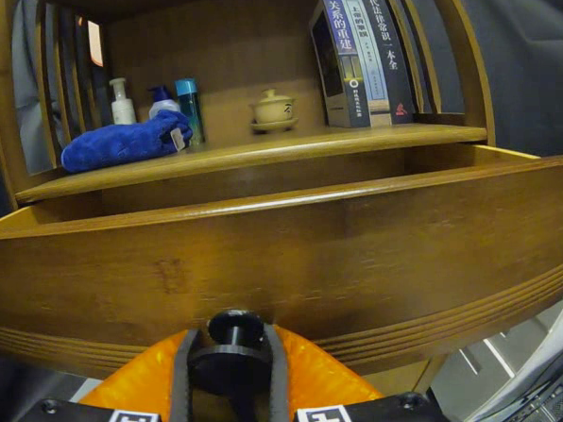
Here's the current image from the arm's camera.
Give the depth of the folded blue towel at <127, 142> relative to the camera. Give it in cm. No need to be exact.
37 cm
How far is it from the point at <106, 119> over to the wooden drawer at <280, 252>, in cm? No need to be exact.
57 cm
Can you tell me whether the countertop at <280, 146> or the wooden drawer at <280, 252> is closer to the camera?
The wooden drawer
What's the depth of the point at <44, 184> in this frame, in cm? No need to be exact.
30 cm
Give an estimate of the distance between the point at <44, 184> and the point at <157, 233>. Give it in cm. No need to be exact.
29 cm
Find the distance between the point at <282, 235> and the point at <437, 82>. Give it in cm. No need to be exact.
38 cm
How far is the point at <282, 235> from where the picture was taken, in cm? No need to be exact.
14 cm
